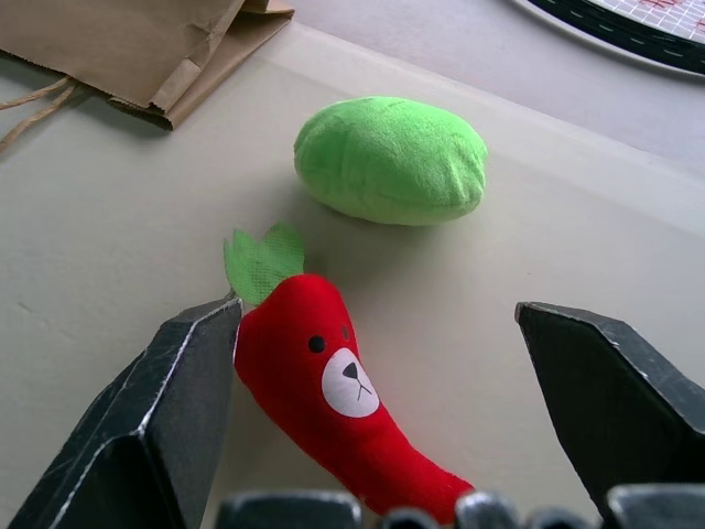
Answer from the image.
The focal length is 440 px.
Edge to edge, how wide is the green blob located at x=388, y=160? Looks like 5.8 cm.
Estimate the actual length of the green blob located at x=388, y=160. close to 8.9 cm
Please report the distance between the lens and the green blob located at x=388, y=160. 18.5 cm or so.
